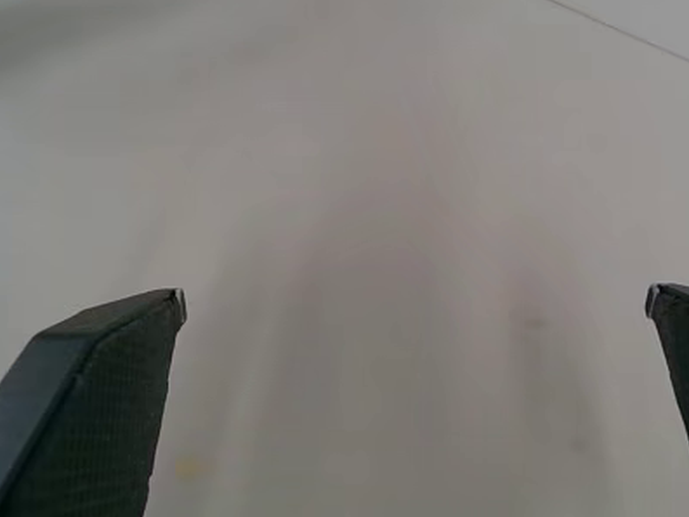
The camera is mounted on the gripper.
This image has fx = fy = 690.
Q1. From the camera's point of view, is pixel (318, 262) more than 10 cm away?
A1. yes

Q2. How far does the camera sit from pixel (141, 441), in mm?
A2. Approximately 86 mm.

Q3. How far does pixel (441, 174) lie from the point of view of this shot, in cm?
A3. 21.9 cm or so.

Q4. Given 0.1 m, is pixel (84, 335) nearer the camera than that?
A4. yes

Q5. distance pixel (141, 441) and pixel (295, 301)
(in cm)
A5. Close to 9.4 cm.

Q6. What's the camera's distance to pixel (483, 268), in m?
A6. The depth is 0.189 m.

